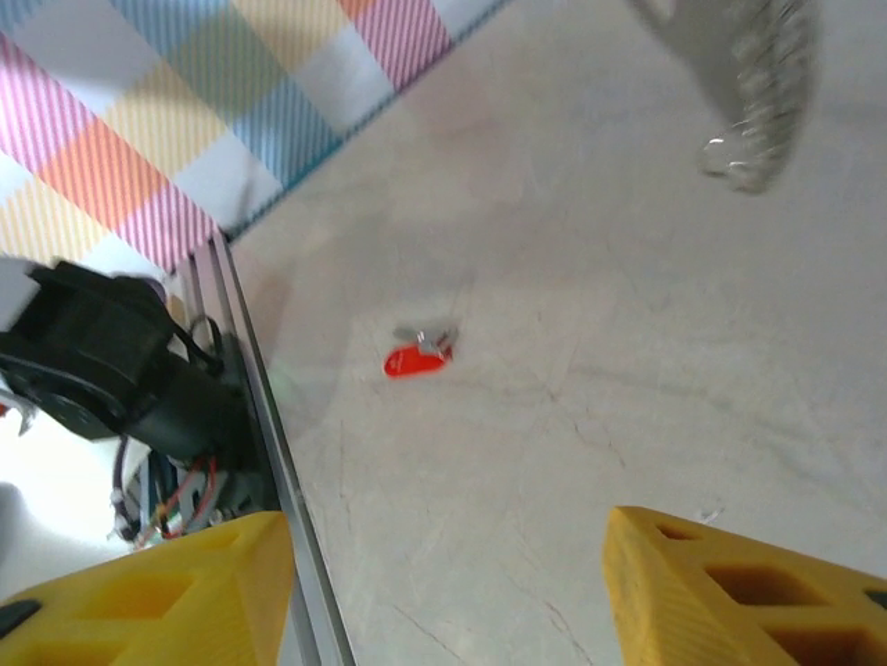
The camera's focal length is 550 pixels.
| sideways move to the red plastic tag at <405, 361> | left: 0.023 m |
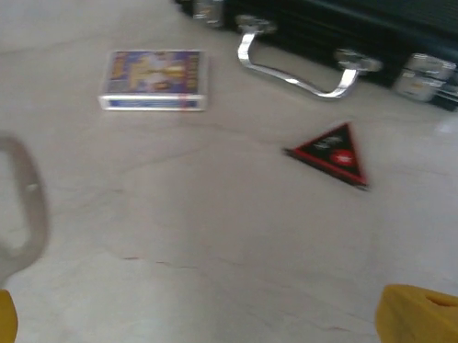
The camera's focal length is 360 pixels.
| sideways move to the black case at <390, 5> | right: 0.154 m |
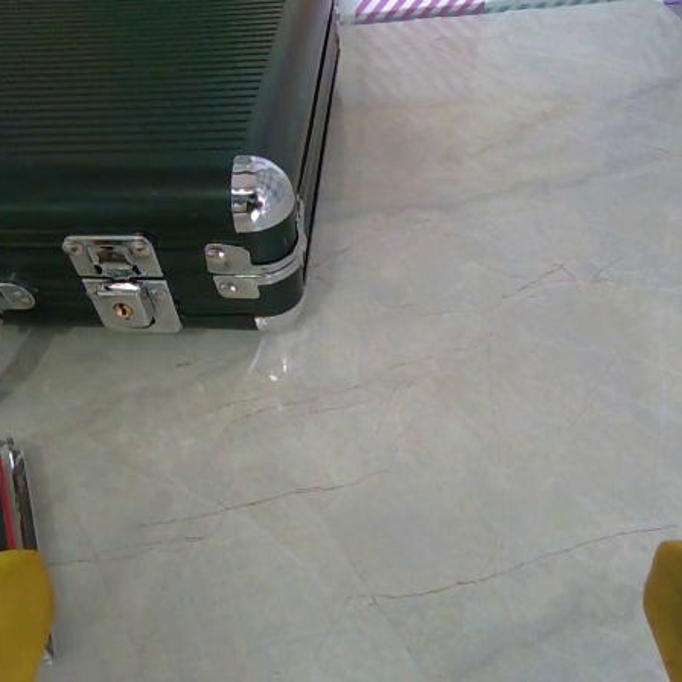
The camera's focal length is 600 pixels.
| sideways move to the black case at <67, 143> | left: 0.082 m |
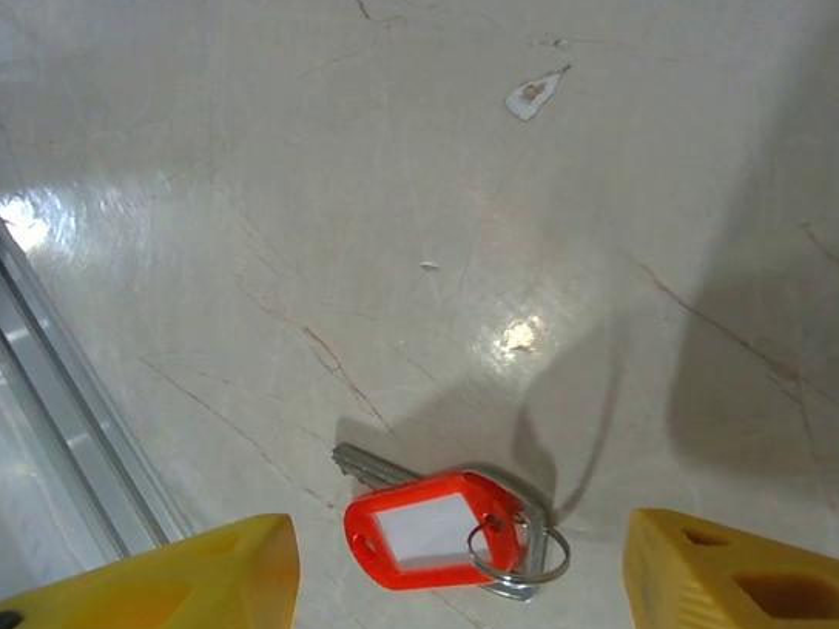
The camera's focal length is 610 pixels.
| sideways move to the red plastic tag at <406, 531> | left: 0.011 m |
